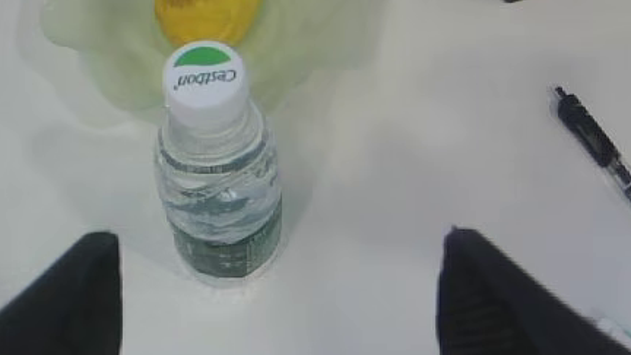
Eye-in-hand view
How far should the jaws open to grab the bottle cap?
[A] 3.0 centimetres [B] 5.9 centimetres [C] 1.6 centimetres
[A]
Give the depth of the bottle cap relative to the camera.
[A] 26.3 centimetres [B] 15.3 centimetres [C] 9.0 centimetres
[A]
